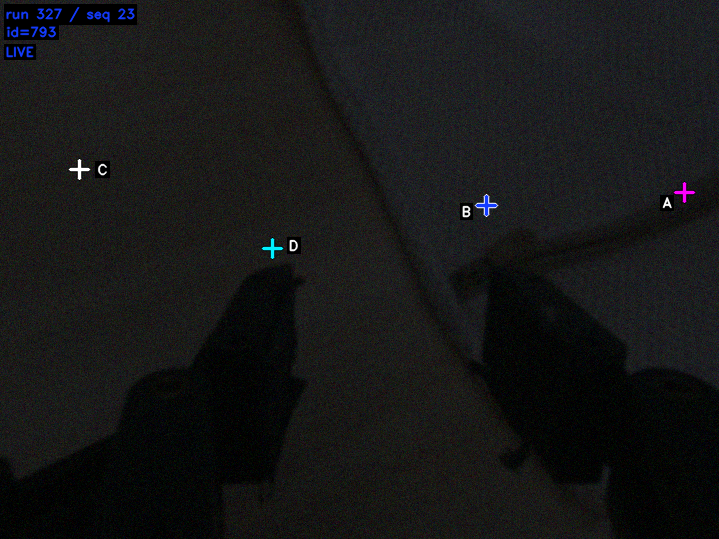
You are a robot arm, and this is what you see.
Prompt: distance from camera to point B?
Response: 19.1 cm.

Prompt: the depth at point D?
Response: 16.3 cm.

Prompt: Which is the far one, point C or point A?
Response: Point A.

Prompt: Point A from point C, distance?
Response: 23.9 cm.

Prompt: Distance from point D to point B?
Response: 8.6 cm.

